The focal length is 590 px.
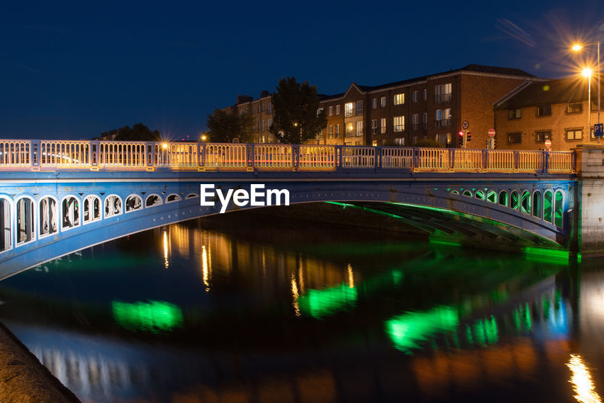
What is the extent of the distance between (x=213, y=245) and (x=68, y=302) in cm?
1865

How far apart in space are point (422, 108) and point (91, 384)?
191 feet

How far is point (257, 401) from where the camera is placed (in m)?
14.4

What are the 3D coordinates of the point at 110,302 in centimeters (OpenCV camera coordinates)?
(-787, 418, 2450)

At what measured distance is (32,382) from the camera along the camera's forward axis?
8.98 feet

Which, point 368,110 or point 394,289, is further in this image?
point 368,110

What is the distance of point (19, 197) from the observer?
63.7ft

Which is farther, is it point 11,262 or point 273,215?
point 273,215

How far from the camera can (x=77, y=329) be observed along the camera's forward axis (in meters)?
20.4

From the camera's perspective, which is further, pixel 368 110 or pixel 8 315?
pixel 368 110

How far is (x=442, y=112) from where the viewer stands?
213 ft

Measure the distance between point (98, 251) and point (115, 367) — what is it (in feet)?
81.7

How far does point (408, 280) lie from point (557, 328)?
916 centimetres

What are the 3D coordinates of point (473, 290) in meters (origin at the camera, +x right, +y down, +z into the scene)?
(8.09, 4.18, 27.67)

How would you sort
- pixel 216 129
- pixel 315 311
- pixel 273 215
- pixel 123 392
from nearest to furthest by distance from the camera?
1. pixel 123 392
2. pixel 315 311
3. pixel 273 215
4. pixel 216 129

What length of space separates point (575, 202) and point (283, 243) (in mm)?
19861

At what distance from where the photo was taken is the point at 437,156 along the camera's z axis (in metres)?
28.5

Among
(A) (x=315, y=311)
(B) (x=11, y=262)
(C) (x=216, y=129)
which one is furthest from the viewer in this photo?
(C) (x=216, y=129)

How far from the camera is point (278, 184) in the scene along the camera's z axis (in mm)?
23646

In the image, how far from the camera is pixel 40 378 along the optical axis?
2861mm

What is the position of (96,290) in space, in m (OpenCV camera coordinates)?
(-9.30, 4.01, 26.94)

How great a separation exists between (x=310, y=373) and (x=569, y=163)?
913 inches

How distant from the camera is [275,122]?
63399 millimetres
